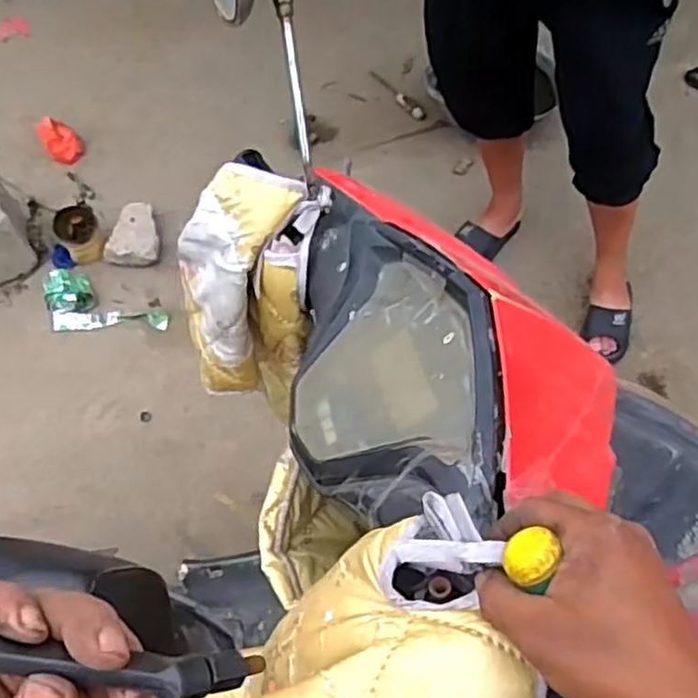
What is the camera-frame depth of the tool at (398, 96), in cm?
168.4
